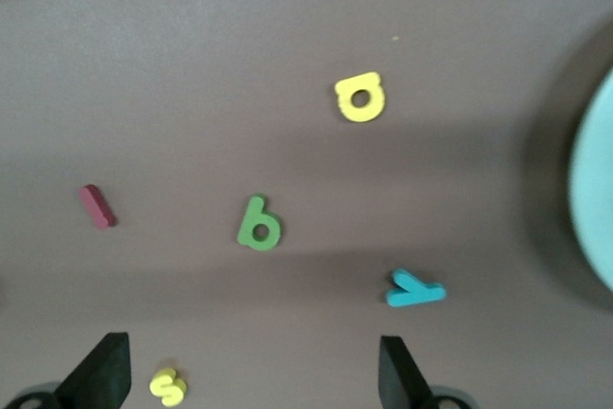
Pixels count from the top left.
Operator: Along the approach vector, what's the offset from the TCP to the dark green letter seen at <259, 223>? Roughly is fine.
Robot: 10 cm
Operator: Vertically, in the gripper's view, how far is the dark green letter seen at <259, 223> from the jaws' center line? Roughly is fine.
Robot: Up 3 cm
